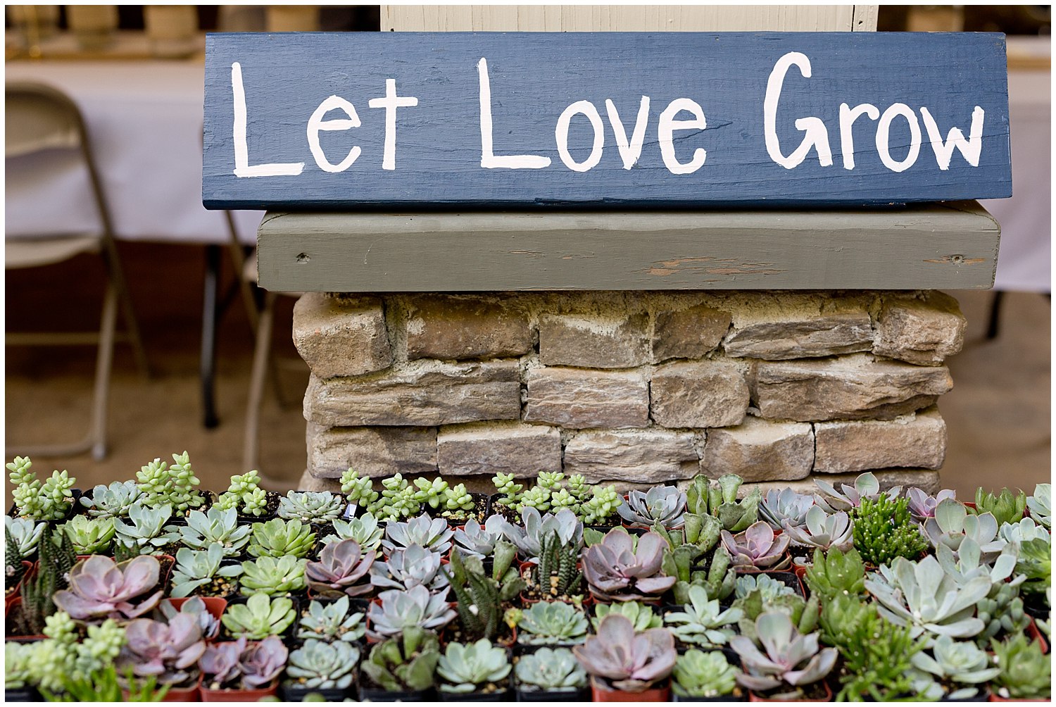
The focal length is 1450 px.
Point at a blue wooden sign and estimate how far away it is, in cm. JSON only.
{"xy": [602, 120], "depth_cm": 104.8}
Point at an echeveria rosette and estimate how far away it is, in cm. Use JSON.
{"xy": [110, 588], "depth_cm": 96.0}
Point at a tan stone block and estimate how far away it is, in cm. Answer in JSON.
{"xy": [418, 396], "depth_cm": 111.5}
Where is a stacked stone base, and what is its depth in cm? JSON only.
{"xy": [626, 387], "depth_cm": 111.9}
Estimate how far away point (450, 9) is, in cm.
111.8
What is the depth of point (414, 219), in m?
1.050
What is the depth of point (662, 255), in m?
1.049
